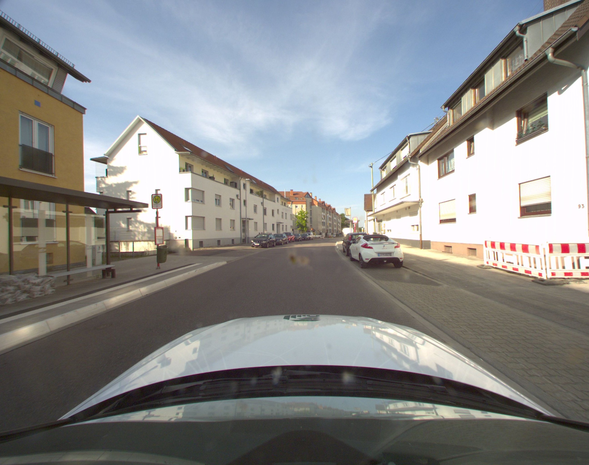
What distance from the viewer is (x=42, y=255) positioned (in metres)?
6.07

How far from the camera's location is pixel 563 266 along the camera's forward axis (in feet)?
21.5

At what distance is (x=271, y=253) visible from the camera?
631 inches

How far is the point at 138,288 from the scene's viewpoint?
5780mm

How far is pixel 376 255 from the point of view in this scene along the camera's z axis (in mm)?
8764

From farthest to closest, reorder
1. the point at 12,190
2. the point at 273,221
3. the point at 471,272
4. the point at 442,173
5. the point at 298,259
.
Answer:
1. the point at 273,221
2. the point at 442,173
3. the point at 298,259
4. the point at 471,272
5. the point at 12,190

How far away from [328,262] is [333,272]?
2.73 metres

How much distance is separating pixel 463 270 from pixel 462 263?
5.45ft

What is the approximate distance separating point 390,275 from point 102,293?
8.16 m

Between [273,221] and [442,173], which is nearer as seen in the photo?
[442,173]

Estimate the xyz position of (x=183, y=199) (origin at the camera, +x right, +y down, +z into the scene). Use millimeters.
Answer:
(-11398, -3092, 21734)

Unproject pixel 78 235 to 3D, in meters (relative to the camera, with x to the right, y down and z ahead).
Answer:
(-10.48, 0.20, 10.51)

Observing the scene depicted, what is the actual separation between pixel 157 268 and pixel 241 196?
901 inches

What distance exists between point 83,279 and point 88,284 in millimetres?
1408

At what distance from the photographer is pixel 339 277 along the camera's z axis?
746 cm

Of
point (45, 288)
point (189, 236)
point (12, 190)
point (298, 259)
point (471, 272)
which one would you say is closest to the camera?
point (12, 190)

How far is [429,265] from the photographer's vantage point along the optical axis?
356 inches

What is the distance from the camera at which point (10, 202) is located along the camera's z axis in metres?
8.06

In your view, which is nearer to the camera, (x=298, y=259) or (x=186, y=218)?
(x=298, y=259)

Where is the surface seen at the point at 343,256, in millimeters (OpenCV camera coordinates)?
(2749, 1558, 13593)

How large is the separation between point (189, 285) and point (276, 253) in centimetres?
976

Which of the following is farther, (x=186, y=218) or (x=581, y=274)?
(x=186, y=218)

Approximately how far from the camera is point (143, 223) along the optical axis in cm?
2210
